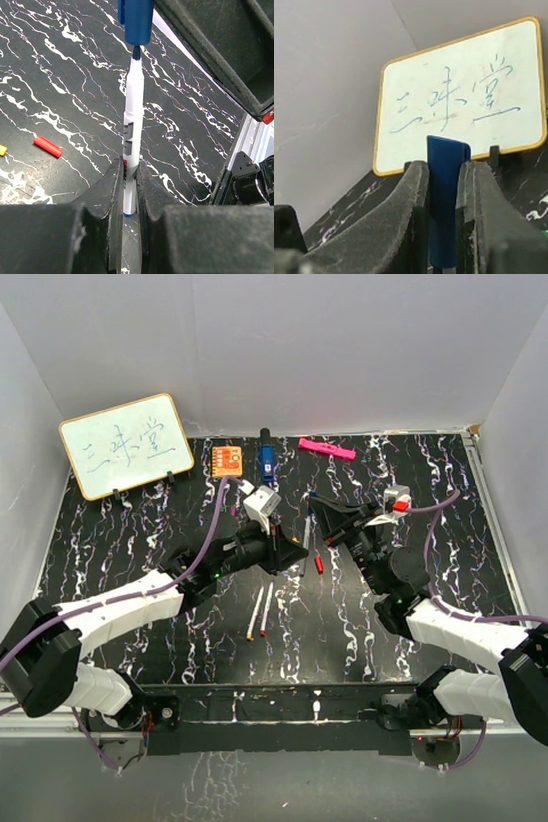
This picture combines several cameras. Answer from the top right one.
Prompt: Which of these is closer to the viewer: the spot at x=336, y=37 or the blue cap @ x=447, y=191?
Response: The blue cap @ x=447, y=191

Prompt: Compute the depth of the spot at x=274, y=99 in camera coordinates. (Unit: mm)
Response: 798 millimeters

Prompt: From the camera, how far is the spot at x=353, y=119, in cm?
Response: 88.1 centimeters

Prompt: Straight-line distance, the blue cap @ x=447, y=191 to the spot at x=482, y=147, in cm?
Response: 52.9 centimeters

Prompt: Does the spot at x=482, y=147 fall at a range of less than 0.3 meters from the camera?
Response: No

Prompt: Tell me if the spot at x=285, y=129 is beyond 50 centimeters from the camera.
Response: Yes

